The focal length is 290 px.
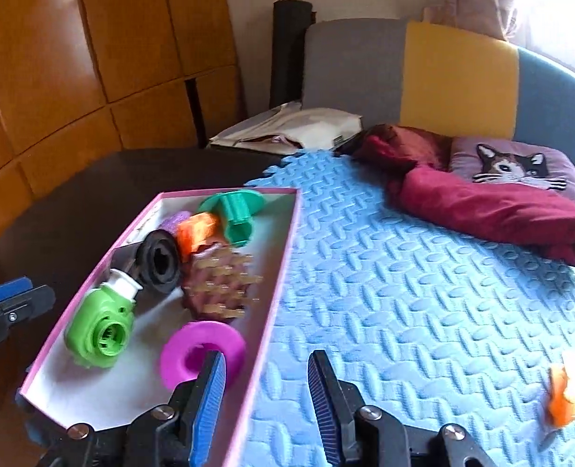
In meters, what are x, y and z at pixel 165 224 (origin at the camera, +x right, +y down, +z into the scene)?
(-0.131, -0.013, 0.293)

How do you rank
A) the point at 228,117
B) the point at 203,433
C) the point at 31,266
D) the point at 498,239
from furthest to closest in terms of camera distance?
1. the point at 228,117
2. the point at 31,266
3. the point at 498,239
4. the point at 203,433

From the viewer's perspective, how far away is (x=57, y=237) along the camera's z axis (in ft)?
1.329

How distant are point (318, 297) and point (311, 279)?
2.2 cm

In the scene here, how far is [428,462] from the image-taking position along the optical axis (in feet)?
0.180

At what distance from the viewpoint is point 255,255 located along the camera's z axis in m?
0.281

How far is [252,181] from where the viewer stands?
420 mm

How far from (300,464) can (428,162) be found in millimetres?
611

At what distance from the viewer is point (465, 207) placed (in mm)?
299

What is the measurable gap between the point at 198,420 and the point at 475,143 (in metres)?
0.867

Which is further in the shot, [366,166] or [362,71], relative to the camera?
[362,71]

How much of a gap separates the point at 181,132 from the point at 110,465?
1297 millimetres

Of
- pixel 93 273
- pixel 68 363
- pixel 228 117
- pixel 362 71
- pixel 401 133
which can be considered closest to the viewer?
pixel 68 363

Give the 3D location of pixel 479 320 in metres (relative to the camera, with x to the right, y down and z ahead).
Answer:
(0.172, 0.068, 0.206)

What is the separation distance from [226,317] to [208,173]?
1.199ft

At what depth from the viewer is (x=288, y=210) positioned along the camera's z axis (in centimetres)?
32.7

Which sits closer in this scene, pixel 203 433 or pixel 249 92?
pixel 203 433

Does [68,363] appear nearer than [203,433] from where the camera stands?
No

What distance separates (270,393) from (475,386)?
0.512 feet

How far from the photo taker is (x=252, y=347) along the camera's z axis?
197 millimetres

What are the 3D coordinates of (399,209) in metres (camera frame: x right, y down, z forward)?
(0.139, -0.034, 0.341)

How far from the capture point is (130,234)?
294mm

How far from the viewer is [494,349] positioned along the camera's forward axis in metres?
0.181
